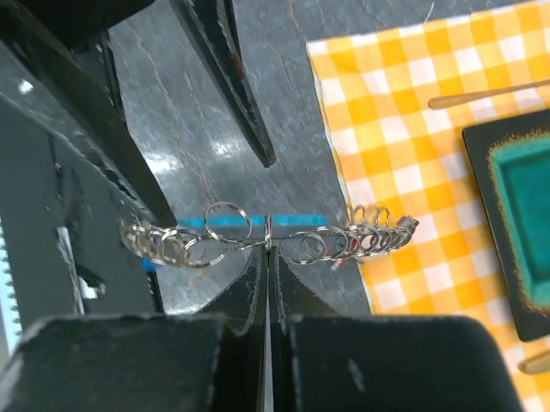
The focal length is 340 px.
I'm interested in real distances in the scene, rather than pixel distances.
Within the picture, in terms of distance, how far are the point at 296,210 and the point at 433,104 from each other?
177mm

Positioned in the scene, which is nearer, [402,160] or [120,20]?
[120,20]

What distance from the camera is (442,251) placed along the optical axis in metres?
0.325

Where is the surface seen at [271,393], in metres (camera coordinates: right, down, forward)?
(0.000, 0.036, 0.064)

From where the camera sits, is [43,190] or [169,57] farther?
[169,57]

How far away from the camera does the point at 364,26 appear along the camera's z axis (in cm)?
34.0

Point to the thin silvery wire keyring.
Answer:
(225,223)

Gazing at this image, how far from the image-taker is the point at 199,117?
12.57 inches

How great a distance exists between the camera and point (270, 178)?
0.321 metres

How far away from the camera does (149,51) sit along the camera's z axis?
0.320m

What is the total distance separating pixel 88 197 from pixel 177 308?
129 millimetres

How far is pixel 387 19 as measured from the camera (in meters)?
0.343

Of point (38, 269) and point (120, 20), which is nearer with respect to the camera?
point (120, 20)

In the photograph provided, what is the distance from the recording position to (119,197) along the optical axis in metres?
0.307

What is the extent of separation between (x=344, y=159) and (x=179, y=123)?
0.161m

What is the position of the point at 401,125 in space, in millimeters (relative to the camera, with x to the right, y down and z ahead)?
(126, -80, 329)

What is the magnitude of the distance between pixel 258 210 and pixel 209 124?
95 mm

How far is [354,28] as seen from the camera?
33.9 cm
